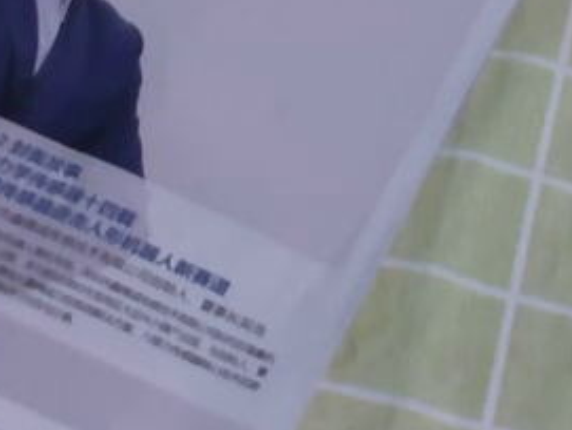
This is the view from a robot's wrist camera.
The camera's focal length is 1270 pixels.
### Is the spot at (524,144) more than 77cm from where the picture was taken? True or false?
false

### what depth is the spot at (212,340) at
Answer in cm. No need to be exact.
32

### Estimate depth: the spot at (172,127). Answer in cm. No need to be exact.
35

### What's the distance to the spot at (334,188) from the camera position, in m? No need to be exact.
0.35

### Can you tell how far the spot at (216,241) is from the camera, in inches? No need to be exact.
13

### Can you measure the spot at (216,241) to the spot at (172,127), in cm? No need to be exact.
4

